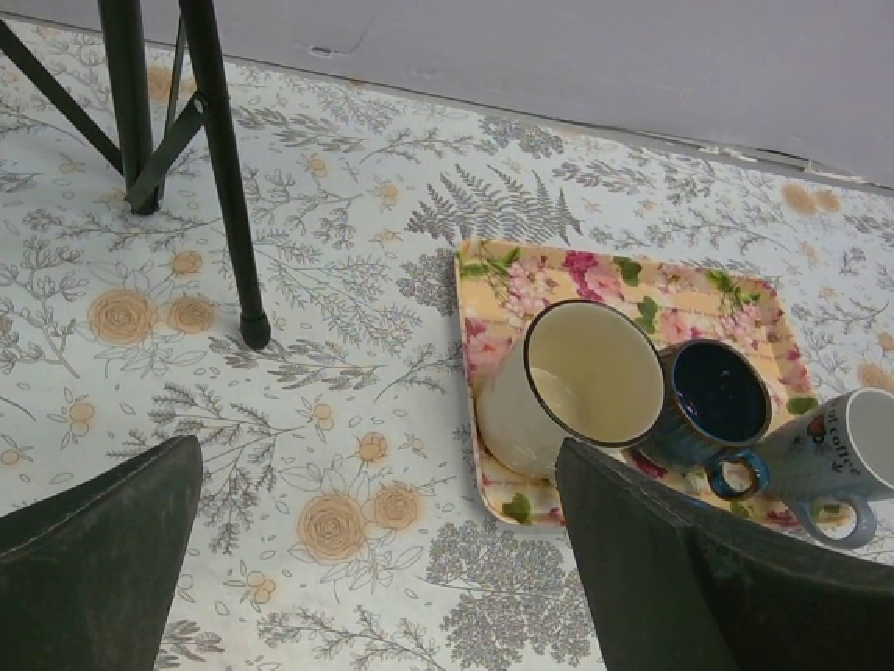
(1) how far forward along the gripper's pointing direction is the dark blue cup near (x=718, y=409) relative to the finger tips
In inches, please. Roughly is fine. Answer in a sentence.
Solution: The forward offset of the dark blue cup near (x=718, y=409) from the gripper's fingertips along the gripper's axis is 7 in.
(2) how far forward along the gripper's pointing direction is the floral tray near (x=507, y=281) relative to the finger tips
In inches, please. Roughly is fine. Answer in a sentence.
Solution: The forward offset of the floral tray near (x=507, y=281) from the gripper's fingertips along the gripper's axis is 11 in.
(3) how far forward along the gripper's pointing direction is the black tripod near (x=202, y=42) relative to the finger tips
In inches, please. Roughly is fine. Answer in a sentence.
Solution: The forward offset of the black tripod near (x=202, y=42) from the gripper's fingertips along the gripper's axis is 7 in.
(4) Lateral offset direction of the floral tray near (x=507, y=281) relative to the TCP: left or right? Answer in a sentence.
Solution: For alignment with the floral tray near (x=507, y=281), the direction of travel is right.
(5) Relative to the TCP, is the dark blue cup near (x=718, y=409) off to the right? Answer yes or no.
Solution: Yes.
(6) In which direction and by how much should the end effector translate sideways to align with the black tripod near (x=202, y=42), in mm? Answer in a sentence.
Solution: Measured left/right from the fingertips, the black tripod near (x=202, y=42) sits 74 mm to the left.
